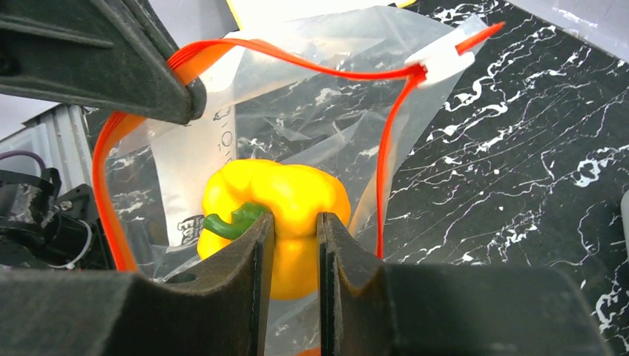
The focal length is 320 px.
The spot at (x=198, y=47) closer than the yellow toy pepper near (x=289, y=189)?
Yes.

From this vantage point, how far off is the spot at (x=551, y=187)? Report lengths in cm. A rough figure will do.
The camera is 37 centimetres from the spot at (x=551, y=187).

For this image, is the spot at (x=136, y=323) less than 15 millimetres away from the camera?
No.

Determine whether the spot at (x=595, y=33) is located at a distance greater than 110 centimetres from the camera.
No.

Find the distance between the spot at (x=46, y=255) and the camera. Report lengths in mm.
Its depth is about 372 millimetres.

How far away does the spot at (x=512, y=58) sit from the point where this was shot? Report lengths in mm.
Around 469 millimetres.

